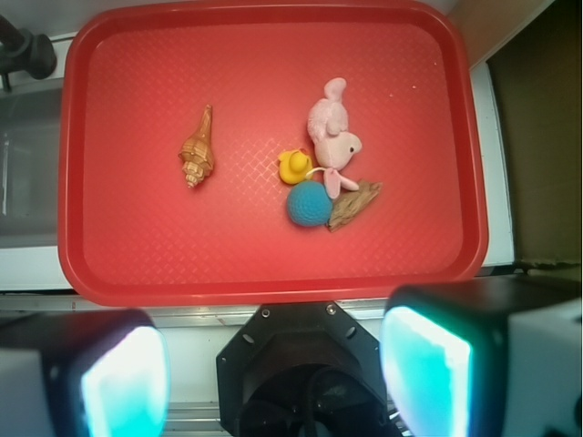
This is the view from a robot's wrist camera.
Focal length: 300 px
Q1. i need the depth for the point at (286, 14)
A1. It's 30 centimeters away.

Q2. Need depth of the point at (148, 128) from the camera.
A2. I'd estimate 30 centimeters.

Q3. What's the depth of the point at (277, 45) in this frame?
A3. Close to 31 centimeters.

